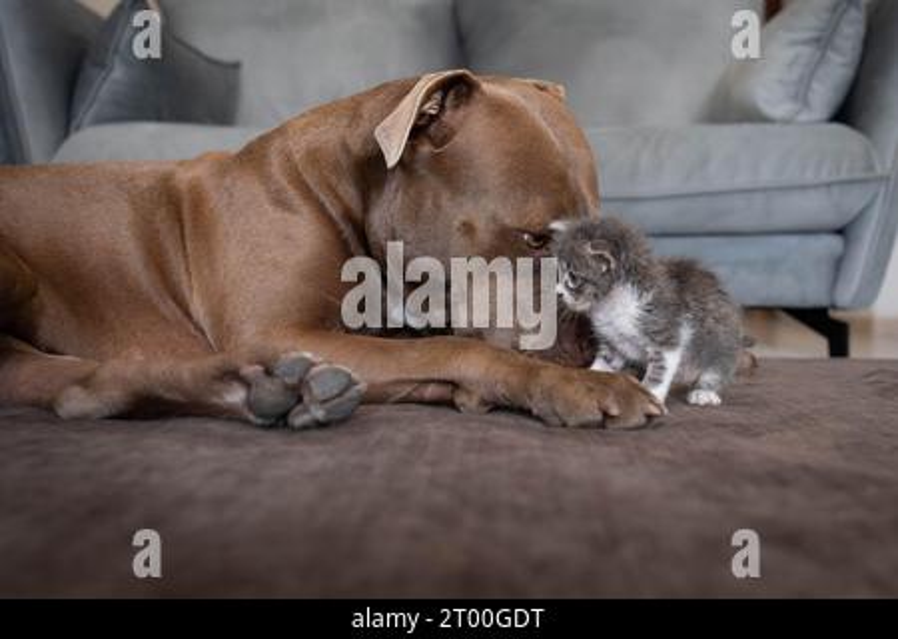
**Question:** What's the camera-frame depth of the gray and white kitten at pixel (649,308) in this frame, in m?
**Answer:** 1.010m

